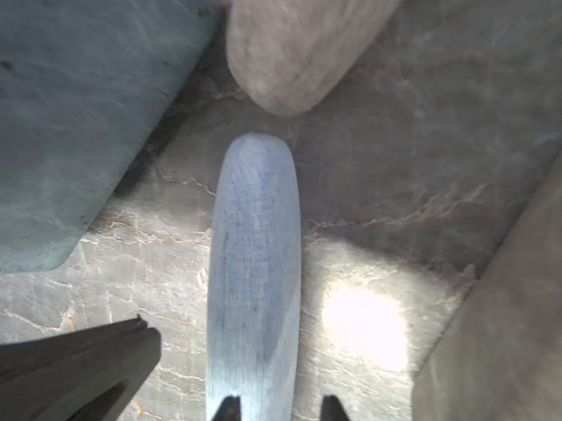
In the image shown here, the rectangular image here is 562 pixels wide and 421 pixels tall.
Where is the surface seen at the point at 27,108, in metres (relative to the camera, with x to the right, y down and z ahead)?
(-0.088, -0.033, 0.113)

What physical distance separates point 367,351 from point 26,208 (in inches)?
6.61

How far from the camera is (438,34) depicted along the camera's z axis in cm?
13.2

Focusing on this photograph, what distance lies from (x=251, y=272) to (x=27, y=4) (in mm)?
97

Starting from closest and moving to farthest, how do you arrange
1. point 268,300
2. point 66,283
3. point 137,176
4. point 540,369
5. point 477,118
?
point 540,369
point 268,300
point 477,118
point 137,176
point 66,283

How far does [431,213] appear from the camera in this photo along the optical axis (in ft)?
0.461

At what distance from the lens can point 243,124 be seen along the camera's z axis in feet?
0.527

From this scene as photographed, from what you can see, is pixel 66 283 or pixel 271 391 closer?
pixel 271 391

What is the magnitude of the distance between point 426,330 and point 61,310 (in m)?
0.231

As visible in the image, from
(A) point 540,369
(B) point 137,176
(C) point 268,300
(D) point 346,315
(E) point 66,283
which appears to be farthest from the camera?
(E) point 66,283

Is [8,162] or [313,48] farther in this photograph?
[8,162]

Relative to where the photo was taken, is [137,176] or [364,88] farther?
[137,176]

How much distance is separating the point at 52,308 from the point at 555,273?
0.275 metres

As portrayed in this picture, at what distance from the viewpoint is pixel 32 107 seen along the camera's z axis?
0.114 m

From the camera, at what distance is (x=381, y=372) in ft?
0.511

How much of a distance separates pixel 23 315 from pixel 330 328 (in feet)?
0.751

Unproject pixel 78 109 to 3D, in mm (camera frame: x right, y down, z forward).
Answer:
(-76, -35, 124)

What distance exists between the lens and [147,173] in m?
0.181

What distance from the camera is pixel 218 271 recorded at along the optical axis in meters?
0.108

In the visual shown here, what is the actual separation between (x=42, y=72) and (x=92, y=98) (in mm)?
17

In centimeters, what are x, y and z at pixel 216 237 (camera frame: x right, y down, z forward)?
(-2.2, 0.9, 11.0)

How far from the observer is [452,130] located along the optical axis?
0.441 feet

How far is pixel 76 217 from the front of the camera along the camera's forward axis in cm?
16.0
